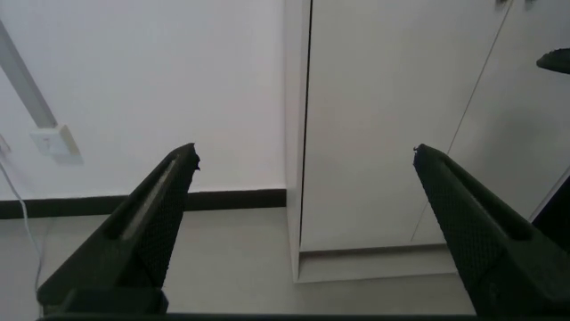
[request] What's the depth to pixel x=292, y=255 (cm)? Roughly is fine.
[reply] 60
[request] More than 15 cm between the camera and pixel x=324, y=16? (yes/no)
[reply] yes
[request] Say whether pixel x=383, y=142 is located less than 28 cm from the camera that shot this. (yes/no)
[reply] no
